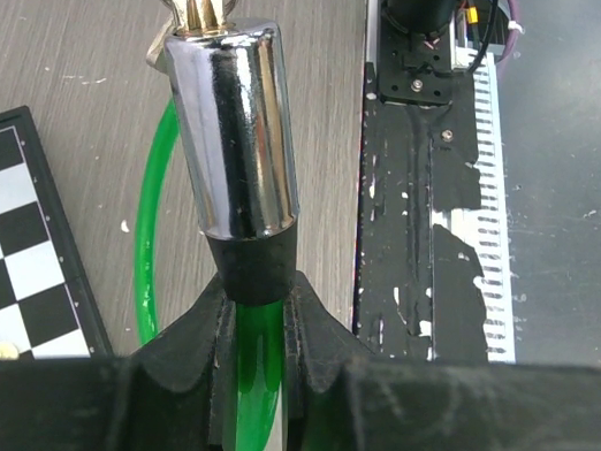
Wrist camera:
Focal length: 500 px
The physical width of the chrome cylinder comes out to 21 millimeters.
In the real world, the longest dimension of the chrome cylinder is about 41 millimeters.
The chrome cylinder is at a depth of 87 millimeters.
